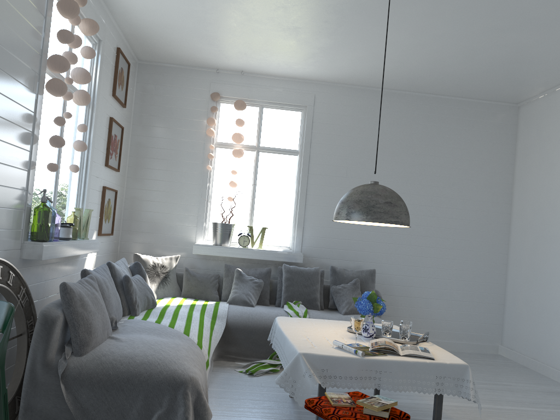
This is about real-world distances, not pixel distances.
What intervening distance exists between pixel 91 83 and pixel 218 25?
1500 millimetres

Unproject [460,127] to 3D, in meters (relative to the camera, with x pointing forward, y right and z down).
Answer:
(7.11, 2.65, -1.34)

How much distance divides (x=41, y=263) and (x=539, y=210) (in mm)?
5971

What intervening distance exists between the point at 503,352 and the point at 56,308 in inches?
241

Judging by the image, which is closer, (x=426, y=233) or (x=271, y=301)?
(x=271, y=301)

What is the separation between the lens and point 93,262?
5.54 m

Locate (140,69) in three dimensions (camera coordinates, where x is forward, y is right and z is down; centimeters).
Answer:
(675, -194, -208)

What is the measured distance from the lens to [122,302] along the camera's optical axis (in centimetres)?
468

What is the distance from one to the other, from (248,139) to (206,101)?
2.59 ft

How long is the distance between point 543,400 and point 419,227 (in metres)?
2.79

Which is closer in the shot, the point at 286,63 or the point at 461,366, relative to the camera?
the point at 461,366

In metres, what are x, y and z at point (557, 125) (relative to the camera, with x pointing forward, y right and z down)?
(6.24, 3.57, -1.20)

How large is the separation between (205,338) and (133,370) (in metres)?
1.23

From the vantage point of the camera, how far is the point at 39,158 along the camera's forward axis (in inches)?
158

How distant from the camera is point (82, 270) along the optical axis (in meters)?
3.97

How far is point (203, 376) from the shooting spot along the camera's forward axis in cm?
353

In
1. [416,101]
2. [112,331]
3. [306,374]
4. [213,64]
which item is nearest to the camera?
[306,374]

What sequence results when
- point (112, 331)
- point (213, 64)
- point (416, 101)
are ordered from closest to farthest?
point (112, 331) → point (213, 64) → point (416, 101)

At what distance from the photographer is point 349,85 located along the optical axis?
22.8 feet

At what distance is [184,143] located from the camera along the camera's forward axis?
6768mm

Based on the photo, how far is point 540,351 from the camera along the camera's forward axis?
6162 millimetres

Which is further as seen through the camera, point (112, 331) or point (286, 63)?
point (286, 63)

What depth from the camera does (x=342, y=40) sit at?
5.44 metres
